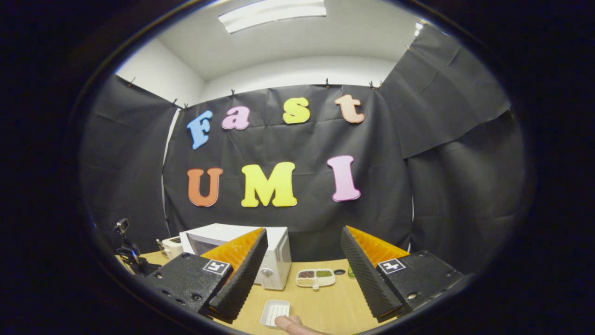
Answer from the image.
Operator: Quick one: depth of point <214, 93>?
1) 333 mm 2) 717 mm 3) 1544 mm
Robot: 3
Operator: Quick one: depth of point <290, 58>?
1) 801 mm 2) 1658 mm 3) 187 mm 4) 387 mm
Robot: 2
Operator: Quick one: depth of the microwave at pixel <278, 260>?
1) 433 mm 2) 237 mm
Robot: 1
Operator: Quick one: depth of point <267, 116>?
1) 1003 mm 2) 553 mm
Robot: 1
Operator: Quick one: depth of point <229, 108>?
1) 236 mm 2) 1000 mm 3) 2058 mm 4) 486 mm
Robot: 2
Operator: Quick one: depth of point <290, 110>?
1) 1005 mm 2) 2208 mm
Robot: 1
